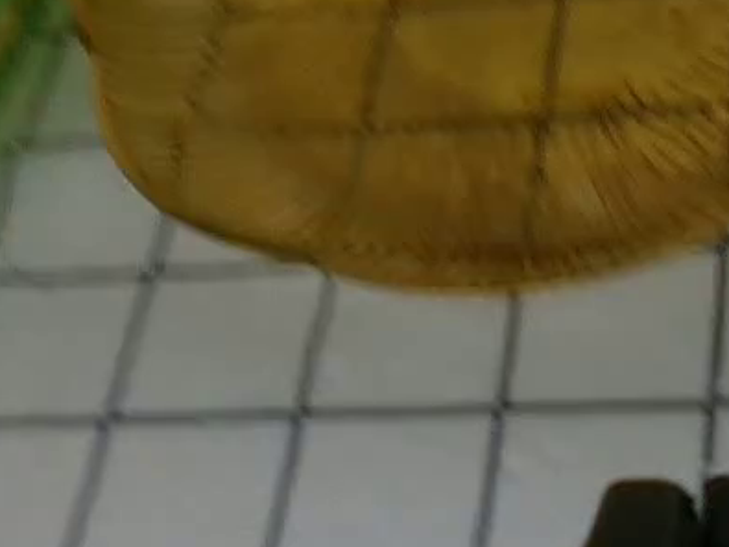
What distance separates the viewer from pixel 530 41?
424 mm

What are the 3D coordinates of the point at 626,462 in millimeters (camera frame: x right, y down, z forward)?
(56, 41, 360)

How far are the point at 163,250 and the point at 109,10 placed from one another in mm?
63

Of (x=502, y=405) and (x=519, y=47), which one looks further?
(x=519, y=47)

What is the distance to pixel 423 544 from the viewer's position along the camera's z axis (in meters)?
0.369

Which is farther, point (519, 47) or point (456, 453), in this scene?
point (519, 47)

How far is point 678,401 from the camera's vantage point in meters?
0.362

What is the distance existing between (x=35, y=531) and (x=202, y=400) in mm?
46

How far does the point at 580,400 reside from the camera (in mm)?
371

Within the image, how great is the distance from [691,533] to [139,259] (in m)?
0.341

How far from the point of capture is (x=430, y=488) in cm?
37.4

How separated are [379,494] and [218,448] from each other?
43mm

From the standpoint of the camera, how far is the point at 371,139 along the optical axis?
425 millimetres

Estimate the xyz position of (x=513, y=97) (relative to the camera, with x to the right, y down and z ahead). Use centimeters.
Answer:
(3.7, -4.4, 41.7)

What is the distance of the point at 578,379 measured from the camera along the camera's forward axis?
37.4 cm

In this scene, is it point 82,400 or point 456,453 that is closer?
point 456,453

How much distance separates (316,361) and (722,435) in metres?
0.100

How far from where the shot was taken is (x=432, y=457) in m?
0.378

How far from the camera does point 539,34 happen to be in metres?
0.424

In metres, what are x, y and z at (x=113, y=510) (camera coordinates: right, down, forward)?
(-0.056, 0.054, 0.401)

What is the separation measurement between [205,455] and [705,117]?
14.0 centimetres
